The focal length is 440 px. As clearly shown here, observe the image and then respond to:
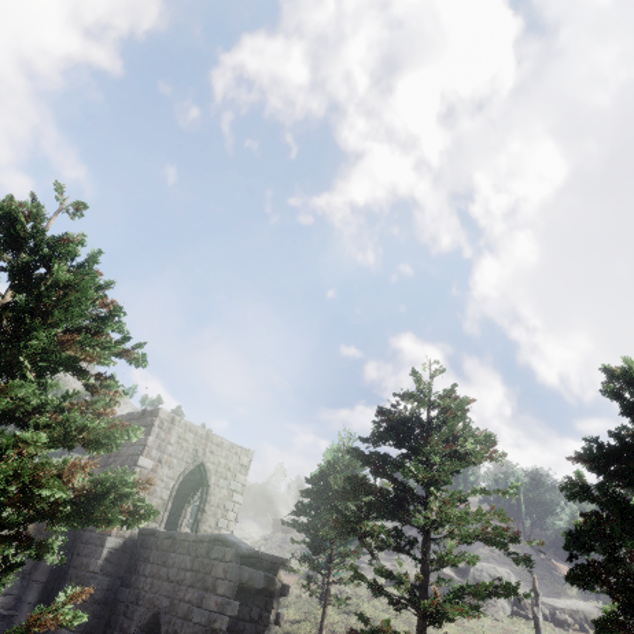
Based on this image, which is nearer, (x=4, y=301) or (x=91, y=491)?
(x=91, y=491)

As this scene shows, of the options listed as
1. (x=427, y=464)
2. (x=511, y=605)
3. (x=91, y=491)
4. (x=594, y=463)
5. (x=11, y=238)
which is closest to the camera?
(x=91, y=491)

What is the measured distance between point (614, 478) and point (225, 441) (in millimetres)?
16632

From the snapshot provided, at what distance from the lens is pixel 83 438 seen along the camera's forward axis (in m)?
5.82

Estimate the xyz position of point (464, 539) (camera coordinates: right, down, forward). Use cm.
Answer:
(463, 696, 1411)

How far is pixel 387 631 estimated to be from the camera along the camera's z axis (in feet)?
42.2

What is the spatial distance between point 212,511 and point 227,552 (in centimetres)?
660

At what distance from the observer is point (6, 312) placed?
6.52 metres

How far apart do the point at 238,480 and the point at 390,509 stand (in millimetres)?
9334

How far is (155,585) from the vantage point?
15.7m

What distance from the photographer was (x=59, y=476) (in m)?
5.09

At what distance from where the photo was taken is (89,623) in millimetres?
15885

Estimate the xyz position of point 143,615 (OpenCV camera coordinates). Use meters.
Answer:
(-5.81, 9.98, 15.33)

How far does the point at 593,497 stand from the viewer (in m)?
7.93

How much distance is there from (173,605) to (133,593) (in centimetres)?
242

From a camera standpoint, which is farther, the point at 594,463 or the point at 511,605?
the point at 511,605

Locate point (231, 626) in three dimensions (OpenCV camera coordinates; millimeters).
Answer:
(-3139, 11342, 16800)

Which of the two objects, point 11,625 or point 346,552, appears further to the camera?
point 346,552

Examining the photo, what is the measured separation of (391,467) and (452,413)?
3299 mm

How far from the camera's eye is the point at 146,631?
1504 cm

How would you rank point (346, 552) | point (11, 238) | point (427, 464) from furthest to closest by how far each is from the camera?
point (346, 552) → point (427, 464) → point (11, 238)

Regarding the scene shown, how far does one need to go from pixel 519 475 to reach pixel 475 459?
69.8 meters

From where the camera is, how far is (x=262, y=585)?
15.9m
